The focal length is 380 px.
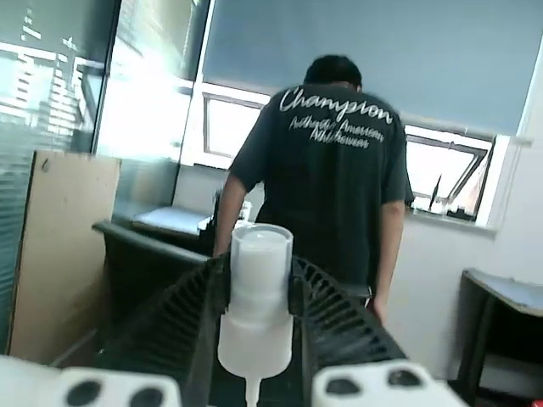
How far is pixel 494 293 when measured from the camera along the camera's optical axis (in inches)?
71.17

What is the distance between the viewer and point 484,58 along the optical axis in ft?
6.539

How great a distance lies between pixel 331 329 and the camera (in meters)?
0.095

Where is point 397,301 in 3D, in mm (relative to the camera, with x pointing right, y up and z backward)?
(653, -546, -2146)

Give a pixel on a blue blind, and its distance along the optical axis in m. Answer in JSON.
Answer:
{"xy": [382, 51], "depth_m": 2.012}

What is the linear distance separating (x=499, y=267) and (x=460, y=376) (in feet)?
2.092

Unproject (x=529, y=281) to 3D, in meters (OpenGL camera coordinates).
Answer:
(1.346, -0.423, -2.080)

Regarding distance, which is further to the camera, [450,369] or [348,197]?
[450,369]

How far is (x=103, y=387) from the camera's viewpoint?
7.0 centimetres

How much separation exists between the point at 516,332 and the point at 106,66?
2.222 meters

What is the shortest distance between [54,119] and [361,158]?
82.2 cm

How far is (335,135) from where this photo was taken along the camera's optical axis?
3.261ft

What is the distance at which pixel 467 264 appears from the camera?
2.100 metres

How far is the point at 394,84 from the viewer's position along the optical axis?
80.07 inches

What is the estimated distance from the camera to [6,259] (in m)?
0.964

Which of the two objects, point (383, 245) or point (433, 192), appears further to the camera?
point (433, 192)

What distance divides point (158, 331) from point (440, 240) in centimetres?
221.3
